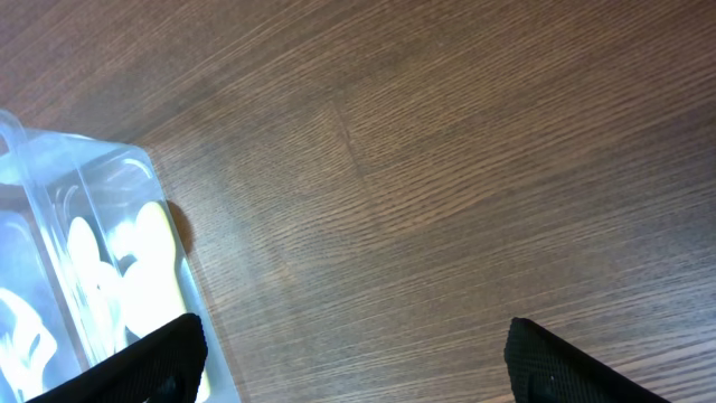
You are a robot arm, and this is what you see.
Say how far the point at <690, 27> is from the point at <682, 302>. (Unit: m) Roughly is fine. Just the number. 0.15
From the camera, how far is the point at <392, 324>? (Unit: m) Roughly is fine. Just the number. 0.25
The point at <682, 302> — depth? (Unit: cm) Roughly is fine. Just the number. 20
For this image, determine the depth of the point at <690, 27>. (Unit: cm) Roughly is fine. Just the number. 19
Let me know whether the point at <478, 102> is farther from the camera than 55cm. Nope.
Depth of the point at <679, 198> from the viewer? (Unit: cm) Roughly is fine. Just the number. 20
